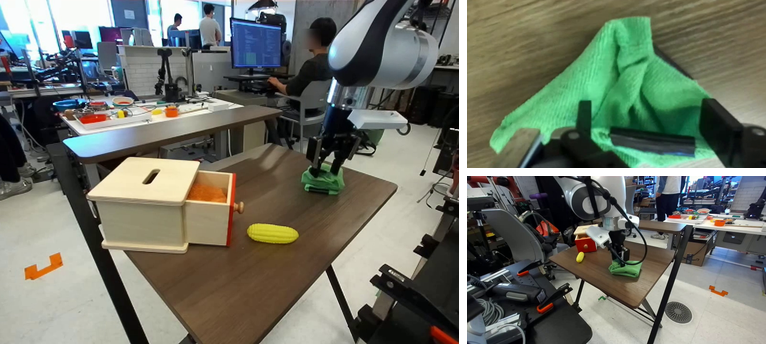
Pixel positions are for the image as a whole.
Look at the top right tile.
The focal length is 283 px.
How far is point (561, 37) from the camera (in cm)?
18.8
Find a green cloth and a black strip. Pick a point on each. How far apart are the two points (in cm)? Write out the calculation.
Green cloth: pixel (575, 92), depth ≈ 16.5 cm
Black strip: pixel (652, 141), depth ≈ 15.4 cm
Gap in the image plane ≈ 5.1 cm
Depth gap = 16.5 - 15.4 = 1.1 cm
Total distance = √(gap in the image plane² + depth gap²) = √(5.1² + 1.1²) = 5.2 cm
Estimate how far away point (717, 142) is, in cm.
14.7
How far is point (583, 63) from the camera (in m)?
0.168
